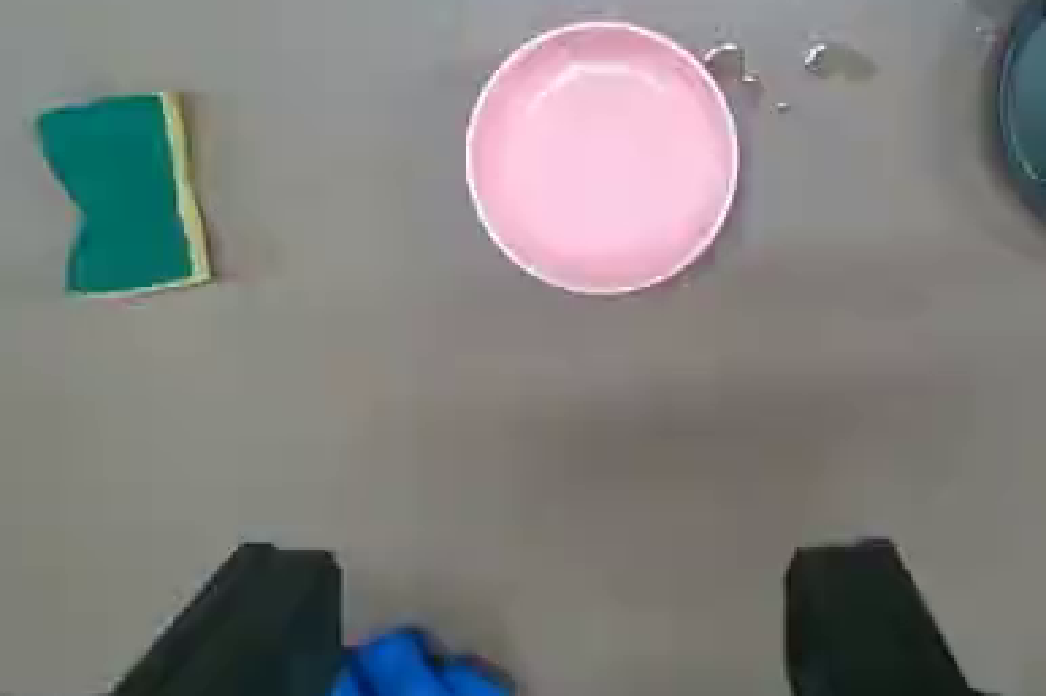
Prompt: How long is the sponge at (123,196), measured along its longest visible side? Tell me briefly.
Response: Measured end to end, the sponge at (123,196) is approximately 10.5 cm.

